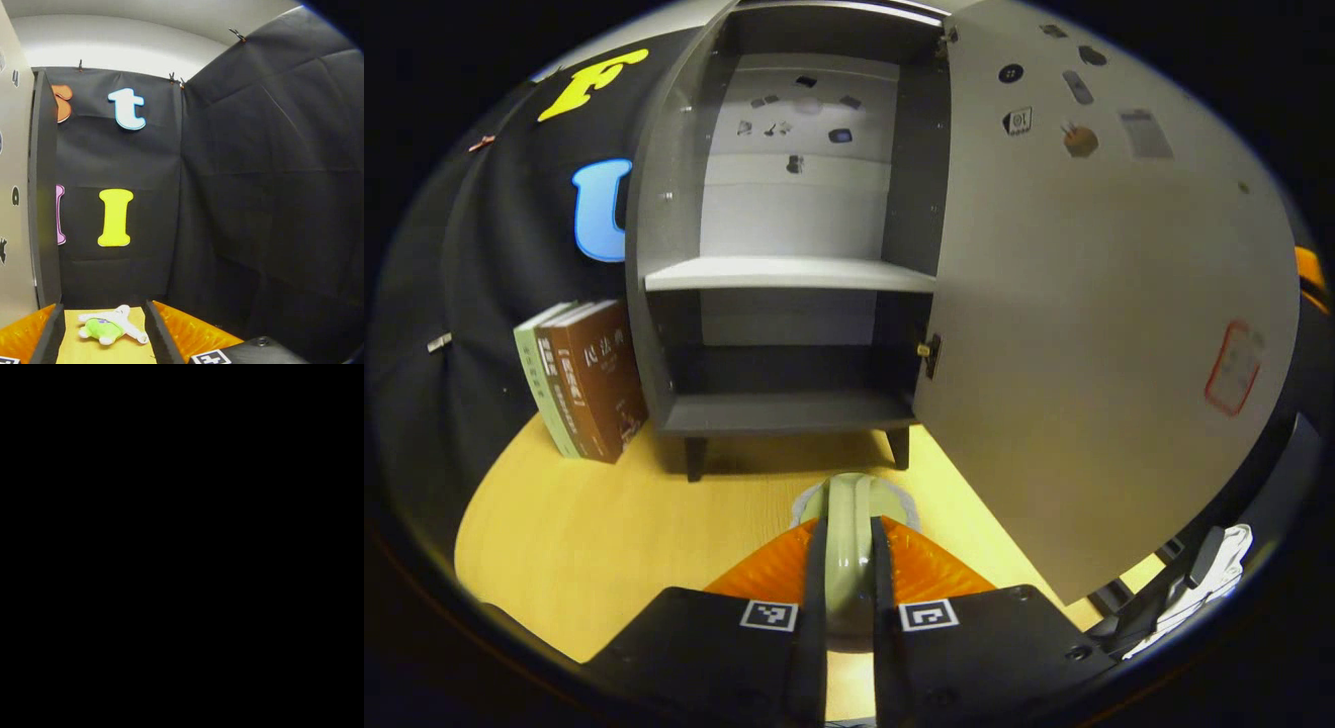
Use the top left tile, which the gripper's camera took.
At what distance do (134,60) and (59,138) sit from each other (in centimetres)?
43.1

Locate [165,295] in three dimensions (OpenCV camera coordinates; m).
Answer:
(-0.023, 0.378, 0.579)

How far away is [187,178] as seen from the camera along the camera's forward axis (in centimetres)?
62.1

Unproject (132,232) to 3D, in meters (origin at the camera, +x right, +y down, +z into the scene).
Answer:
(-0.127, 0.150, 0.555)

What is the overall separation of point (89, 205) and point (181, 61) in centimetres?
70.4

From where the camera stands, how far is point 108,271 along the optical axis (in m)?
0.51

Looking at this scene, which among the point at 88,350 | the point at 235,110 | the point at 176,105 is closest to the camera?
the point at 88,350

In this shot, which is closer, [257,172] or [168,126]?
[257,172]

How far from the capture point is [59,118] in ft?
1.65

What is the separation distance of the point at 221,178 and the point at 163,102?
1.103 ft

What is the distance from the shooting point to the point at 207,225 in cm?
54.5

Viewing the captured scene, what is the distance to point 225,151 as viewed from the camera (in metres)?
0.52

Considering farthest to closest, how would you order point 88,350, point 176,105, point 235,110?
point 176,105, point 235,110, point 88,350

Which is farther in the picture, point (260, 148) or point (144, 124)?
point (144, 124)

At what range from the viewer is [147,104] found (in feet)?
2.08

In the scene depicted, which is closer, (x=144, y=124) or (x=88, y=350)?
(x=88, y=350)

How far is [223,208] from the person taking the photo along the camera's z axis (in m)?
0.51

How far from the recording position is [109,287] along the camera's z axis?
0.51 metres

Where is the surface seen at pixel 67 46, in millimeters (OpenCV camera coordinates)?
(-327, -561, 565)

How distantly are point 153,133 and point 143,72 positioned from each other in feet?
0.89

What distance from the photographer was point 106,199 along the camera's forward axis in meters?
0.54

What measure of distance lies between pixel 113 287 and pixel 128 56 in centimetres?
84.4

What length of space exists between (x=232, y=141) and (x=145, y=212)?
0.31 metres
